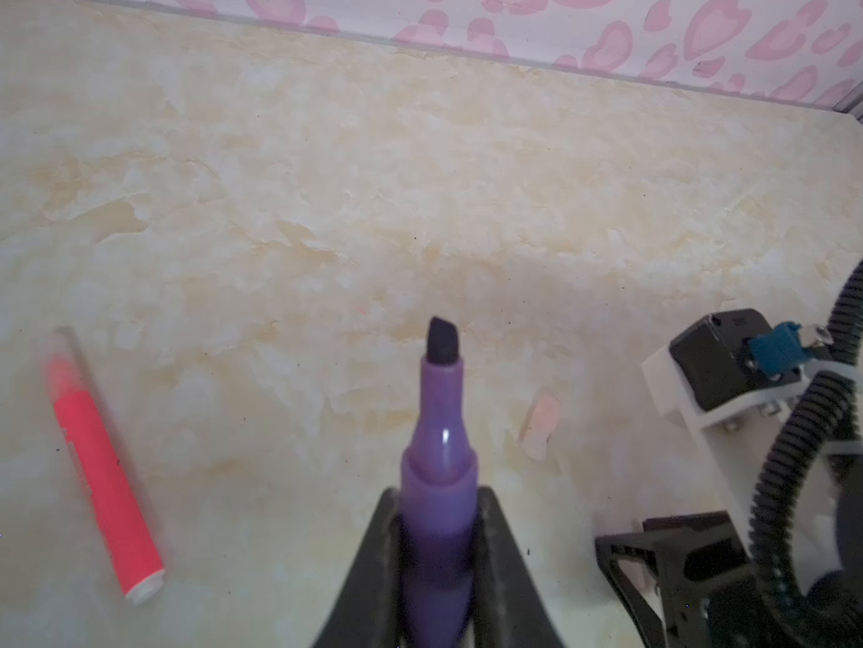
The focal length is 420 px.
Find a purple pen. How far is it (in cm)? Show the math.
Location: (440, 471)
Edges: (400, 481), (477, 484)
Apparent span = sqrt((477 - 400)**2 + (484 - 481)**2) = 77 px
True span ~ 1.3 cm
Distance from the camera = focal length * true span / apparent span = 420 * 1.3 / 77 = 7.1 cm
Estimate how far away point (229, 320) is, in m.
0.258
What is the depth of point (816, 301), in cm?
38.0
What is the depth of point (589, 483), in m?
0.256
